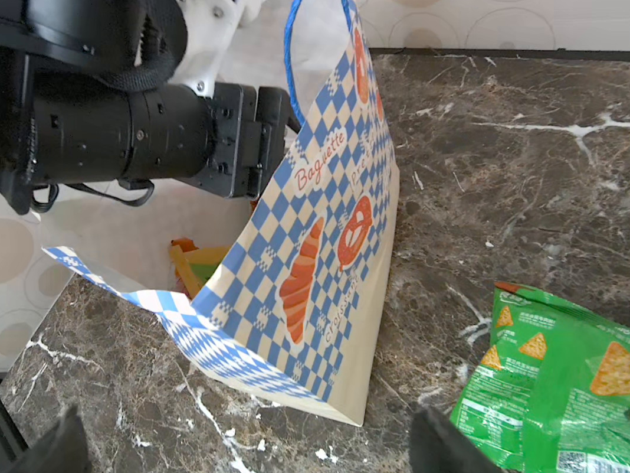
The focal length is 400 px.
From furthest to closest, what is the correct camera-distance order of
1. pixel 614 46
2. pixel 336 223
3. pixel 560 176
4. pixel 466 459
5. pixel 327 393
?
pixel 614 46 → pixel 560 176 → pixel 327 393 → pixel 336 223 → pixel 466 459

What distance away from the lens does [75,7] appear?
13.4 centimetres

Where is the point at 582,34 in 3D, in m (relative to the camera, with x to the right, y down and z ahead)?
(0.308, -0.224, 0.507)

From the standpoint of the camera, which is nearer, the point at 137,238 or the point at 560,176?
the point at 137,238

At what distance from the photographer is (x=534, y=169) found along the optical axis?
45.1cm

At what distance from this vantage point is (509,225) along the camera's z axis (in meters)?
0.43

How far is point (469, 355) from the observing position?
0.39 meters

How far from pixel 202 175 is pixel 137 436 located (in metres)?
0.36

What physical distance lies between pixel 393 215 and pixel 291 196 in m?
0.24

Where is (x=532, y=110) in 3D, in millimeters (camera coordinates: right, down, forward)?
(238, -134, 482)

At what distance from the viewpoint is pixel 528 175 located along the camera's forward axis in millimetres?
449

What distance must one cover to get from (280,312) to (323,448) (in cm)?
21.7

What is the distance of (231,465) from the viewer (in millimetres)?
412

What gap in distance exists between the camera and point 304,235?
0.769 feet

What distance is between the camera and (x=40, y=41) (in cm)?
13.6

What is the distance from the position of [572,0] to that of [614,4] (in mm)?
38

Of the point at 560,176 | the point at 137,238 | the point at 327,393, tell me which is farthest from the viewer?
the point at 560,176

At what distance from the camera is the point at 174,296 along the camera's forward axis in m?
0.17

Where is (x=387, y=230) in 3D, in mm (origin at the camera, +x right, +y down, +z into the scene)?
(63, -6, 382)

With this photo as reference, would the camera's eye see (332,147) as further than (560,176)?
No

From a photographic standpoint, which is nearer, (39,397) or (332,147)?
(332,147)

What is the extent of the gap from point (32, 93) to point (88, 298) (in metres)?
0.52

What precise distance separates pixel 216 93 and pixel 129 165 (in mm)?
69
